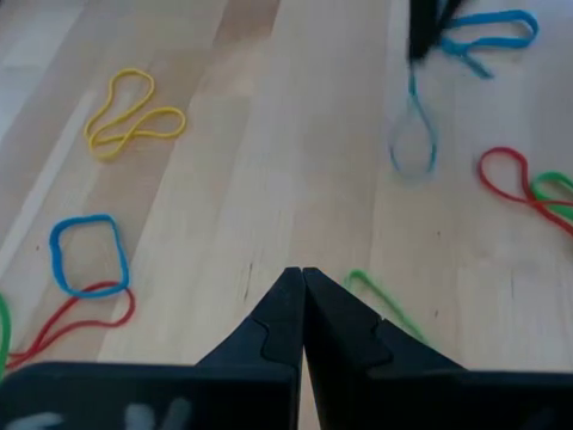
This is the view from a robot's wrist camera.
The spot at (232, 65) sits 306 millimetres from the camera.
The picture puts the spot at (74, 401) at a depth of 34 millimetres.
The depth of the spot at (501, 315) is 208 millimetres.
From the viewpoint of this photo, the spot at (305, 227) is 236 millimetres away.
